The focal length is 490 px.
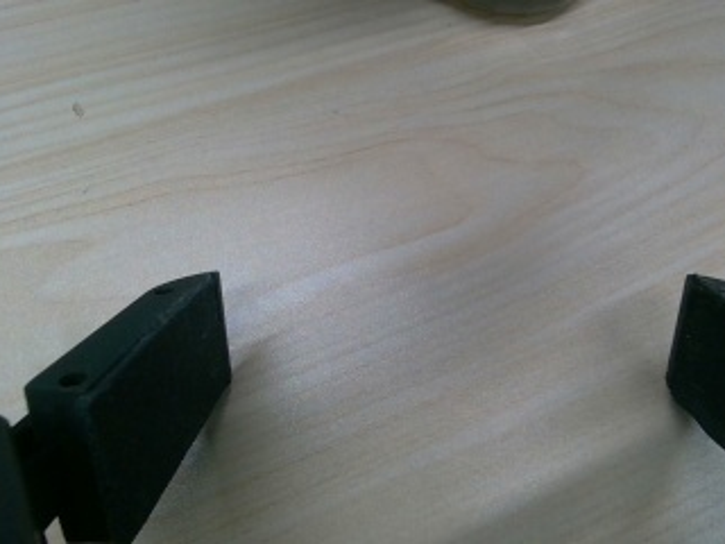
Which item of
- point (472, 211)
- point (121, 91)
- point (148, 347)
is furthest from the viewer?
point (121, 91)

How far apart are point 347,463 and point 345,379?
0.016 meters

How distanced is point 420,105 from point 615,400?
0.287 ft

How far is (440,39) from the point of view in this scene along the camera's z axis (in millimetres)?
143

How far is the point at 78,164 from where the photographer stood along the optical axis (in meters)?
0.131

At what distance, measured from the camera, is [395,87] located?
13.6 centimetres

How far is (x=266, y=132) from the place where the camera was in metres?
0.132

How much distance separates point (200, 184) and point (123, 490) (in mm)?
79

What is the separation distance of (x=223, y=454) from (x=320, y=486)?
0.020 m

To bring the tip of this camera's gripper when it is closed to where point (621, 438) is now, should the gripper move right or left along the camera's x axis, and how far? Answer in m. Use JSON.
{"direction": "right", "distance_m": 0.030}

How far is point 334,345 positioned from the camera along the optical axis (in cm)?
10.3

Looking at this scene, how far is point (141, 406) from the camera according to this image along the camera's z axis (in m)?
0.067

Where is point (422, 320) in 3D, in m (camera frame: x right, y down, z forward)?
(0.013, 0.010, 0.104)

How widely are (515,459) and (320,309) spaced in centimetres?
4.9

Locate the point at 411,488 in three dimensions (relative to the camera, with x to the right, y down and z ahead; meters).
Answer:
(0.009, 0.040, 0.089)

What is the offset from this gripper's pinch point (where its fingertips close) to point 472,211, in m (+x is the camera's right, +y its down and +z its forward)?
(0.007, -0.022, 0.003)

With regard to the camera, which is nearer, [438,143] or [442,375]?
[442,375]

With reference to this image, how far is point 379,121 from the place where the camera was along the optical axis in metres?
0.130

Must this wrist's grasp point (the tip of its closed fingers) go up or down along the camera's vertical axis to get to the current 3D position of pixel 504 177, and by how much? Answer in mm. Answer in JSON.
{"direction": "up", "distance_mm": 31}

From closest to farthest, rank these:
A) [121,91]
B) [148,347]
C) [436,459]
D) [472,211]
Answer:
[148,347], [436,459], [472,211], [121,91]

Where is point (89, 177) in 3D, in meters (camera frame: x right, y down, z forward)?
(-0.068, -0.024, 0.129)

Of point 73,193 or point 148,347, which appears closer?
point 148,347

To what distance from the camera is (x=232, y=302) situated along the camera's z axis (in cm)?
11.0

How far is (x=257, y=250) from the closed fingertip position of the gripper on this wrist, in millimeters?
45

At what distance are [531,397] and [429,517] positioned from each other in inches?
1.17

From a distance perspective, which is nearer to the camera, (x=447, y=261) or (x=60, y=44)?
(x=447, y=261)

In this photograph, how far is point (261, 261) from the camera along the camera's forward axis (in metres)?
0.114
